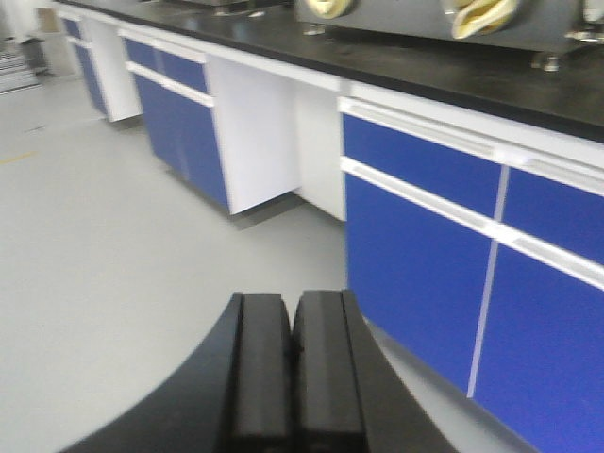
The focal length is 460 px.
(1) Depth-wise, which is further back, the spot at column 261, row 438 or the spot at column 171, row 318?
Solution: The spot at column 171, row 318
(2) Depth-wise, which is further back, the spot at column 539, row 328 or the spot at column 278, row 146?
Solution: The spot at column 278, row 146
(3) Estimate the real-world distance between the spot at column 312, row 152 and the spot at column 261, row 438. Report lengths in metres.
Solution: 1.74 metres
